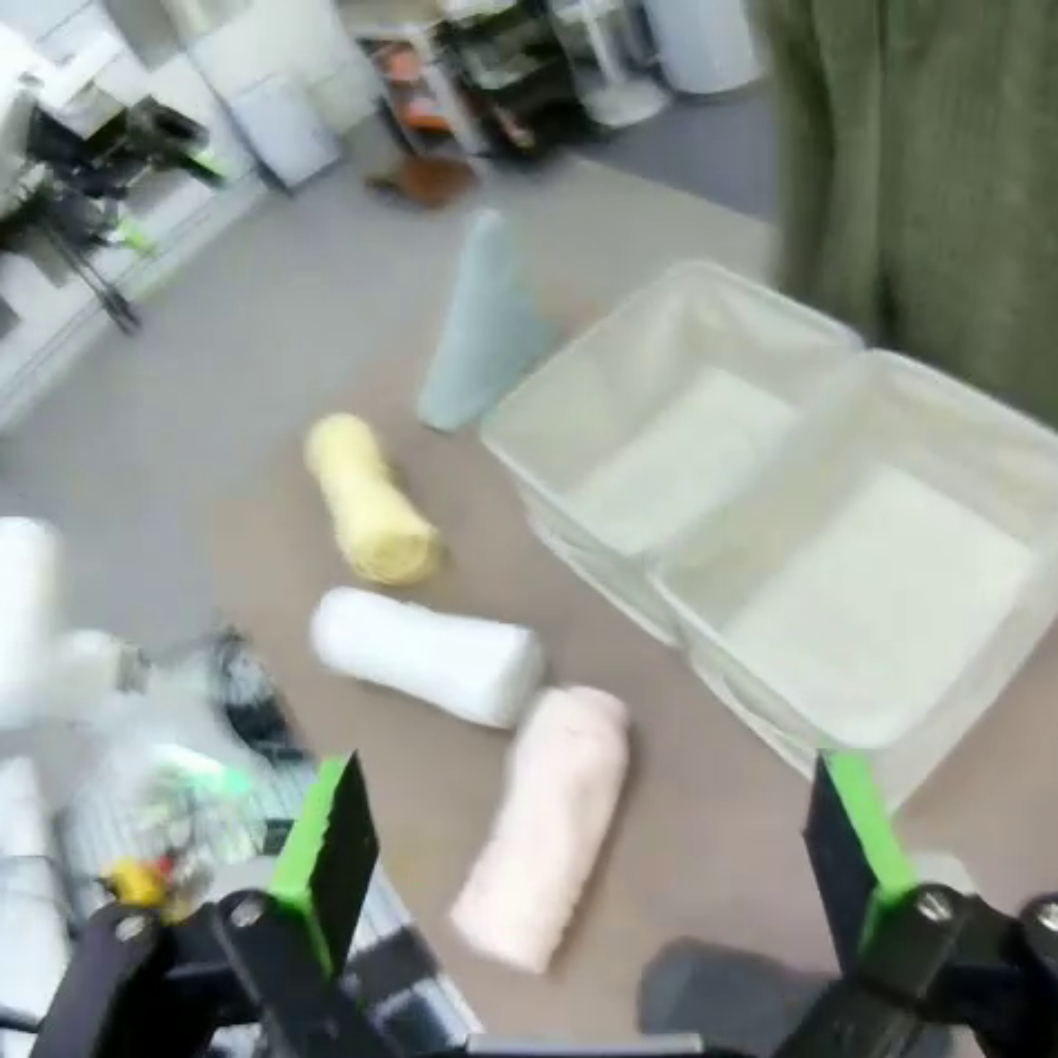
What's the 3D distance the blue cone at (497,335) to the pink roll at (566,758)? Use cm.
49.9 cm.
For this image, determine the depth of the pink roll at (566,758). Use cm.
58.3 cm.
Any idea how wide the pink roll at (566,758) is? Use cm.
8.1 cm.
